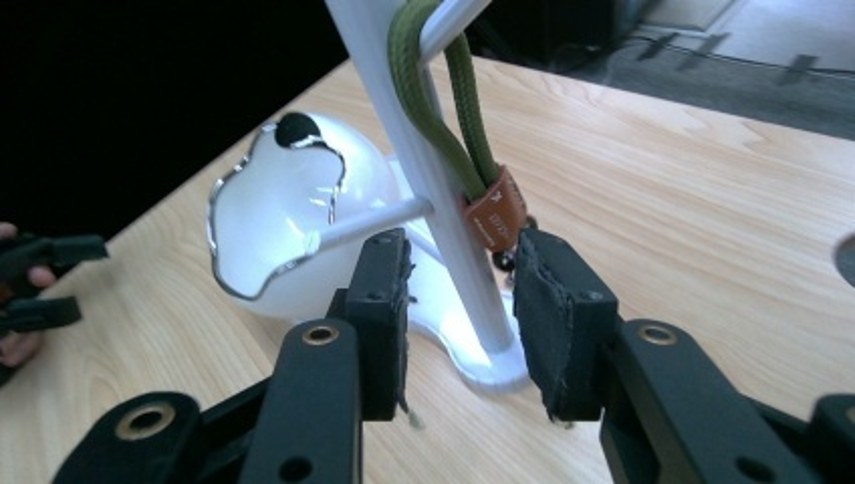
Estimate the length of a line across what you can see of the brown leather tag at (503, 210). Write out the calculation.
Real size ~ 2.3 cm
Edges: (480, 238), (519, 192)
Size in the image = sqrt((519 - 480)**2 + (238 - 192)**2) = 60 px
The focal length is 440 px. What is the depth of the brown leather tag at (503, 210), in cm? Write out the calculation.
Distance = focal length * real size / size in the image = 440 * 2.3 / 60 = 16.9 cm
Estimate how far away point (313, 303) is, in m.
0.252
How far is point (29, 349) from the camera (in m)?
0.380
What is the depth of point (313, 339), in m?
0.071
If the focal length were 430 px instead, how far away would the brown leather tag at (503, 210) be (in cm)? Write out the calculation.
Distance = focal length * real size / size in the image = 430 * 2.3 / 60 = 16.5 cm
